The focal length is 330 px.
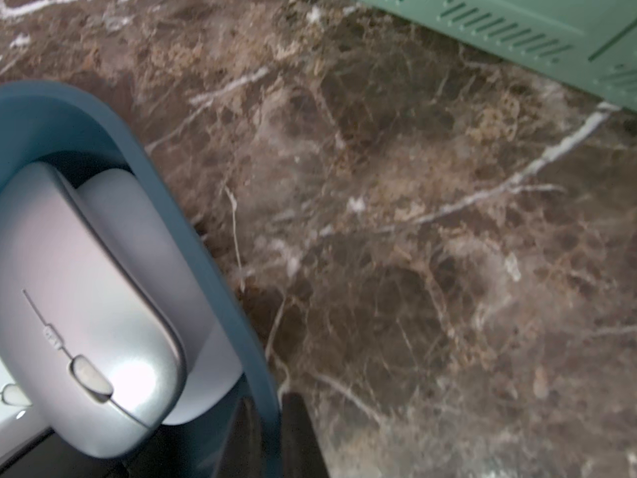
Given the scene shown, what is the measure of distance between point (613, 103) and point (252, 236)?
0.629ft

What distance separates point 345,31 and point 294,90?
1.73 inches

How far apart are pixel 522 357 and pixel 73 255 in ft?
0.633

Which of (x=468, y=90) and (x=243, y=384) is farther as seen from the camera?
(x=468, y=90)

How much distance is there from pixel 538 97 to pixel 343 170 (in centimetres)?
10.6

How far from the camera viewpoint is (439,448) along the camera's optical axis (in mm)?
161

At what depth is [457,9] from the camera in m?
0.177

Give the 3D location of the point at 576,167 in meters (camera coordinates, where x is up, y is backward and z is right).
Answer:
(0.033, -0.187, 0.124)

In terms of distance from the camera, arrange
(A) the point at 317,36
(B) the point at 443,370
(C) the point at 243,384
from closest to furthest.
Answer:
(C) the point at 243,384, (B) the point at 443,370, (A) the point at 317,36

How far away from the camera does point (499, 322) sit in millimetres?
172

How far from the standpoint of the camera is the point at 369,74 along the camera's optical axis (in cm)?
18.6

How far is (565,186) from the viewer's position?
185 mm

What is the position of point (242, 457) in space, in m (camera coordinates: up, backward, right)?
(-0.043, -0.070, -0.016)

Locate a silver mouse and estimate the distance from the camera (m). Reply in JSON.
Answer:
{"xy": [78, 320], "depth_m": 0.102}

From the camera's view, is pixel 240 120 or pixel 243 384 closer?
pixel 243 384

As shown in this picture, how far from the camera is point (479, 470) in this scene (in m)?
0.162

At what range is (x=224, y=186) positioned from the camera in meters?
0.170

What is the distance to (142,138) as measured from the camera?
0.170m
